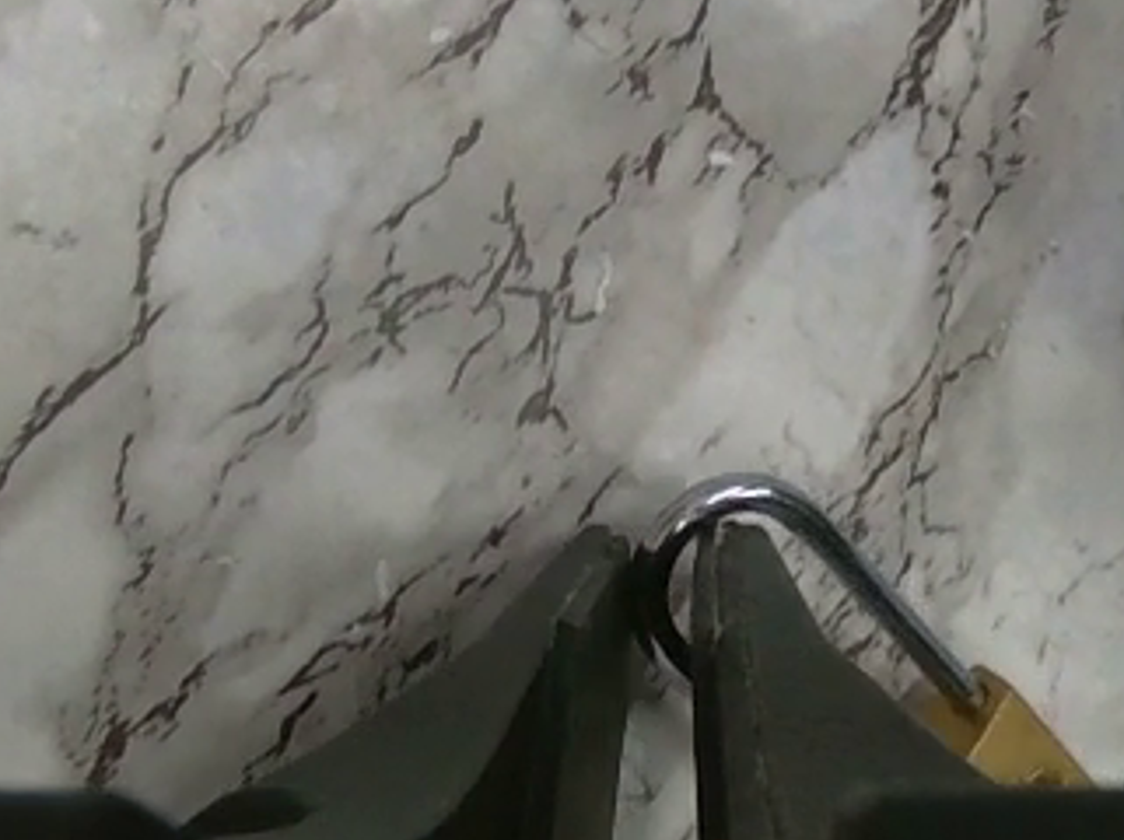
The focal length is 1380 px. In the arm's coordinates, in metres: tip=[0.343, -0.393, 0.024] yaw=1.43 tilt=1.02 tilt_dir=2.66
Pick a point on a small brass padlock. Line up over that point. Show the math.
Small brass padlock: at (1006, 740)
Where the gripper would land: (647, 551)
Error right in the image ≈ 0.044 m
Error up in the image ≈ -0.023 m
Image right, in the arm's axes = (cos(yaw), sin(yaw)) = (cos(1.43), sin(1.43)) = (0.140, 0.990)
Image up, in the arm's axes = (-sin(yaw), cos(yaw)) = (-0.990, 0.140)
Move = error right * image right + error up * image up = 0.044 * (0.140, 0.990) + (-0.023) * (-0.990, 0.140) = (0.029, 0.040) m
New position = tip + move = (0.343, -0.393) + (0.029, 0.040) = (0.372, -0.353) m
Distance to move = sqrt(0.029^2 + 0.040^2) = 0.049 m
Lined up to begin with (within 0.02 m)? 0.049 >= 0.02, so no
